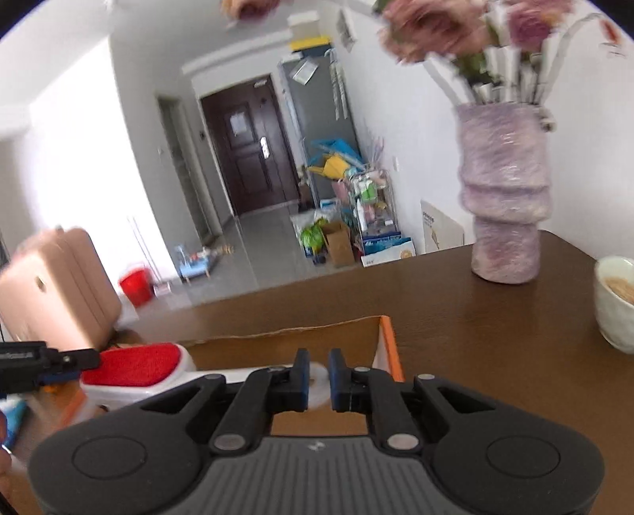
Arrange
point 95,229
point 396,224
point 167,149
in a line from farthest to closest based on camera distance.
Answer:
point 167,149 → point 95,229 → point 396,224

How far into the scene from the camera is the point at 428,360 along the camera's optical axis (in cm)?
27.2

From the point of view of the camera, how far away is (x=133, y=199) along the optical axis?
2158 mm

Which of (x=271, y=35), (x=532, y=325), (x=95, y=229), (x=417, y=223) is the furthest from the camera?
(x=271, y=35)

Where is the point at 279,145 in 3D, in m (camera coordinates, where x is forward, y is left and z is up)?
(3.956, 0.573, 2.067)

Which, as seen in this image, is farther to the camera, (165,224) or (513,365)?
(165,224)

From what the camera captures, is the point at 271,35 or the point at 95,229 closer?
the point at 95,229

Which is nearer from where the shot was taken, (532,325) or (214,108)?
(532,325)

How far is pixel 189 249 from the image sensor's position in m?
2.921

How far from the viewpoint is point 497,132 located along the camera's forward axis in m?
0.242

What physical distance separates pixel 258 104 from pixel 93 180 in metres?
2.625

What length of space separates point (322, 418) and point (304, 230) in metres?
2.267

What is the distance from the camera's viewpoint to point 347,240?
2.056m

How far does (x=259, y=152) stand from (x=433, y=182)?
11.656 feet

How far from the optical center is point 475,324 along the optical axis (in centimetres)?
29.6

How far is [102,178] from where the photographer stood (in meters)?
2.017

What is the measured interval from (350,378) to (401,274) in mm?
350

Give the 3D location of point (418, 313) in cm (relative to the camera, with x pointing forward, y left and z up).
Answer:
(34.0, -12.0, -3.3)

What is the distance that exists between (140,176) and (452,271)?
260.6 cm

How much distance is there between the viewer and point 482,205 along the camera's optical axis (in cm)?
30.4

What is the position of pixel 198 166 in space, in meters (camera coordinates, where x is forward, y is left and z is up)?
(3.408, 1.567, 1.563)

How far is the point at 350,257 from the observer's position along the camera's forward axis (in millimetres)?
2102

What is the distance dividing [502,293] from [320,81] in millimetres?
2648
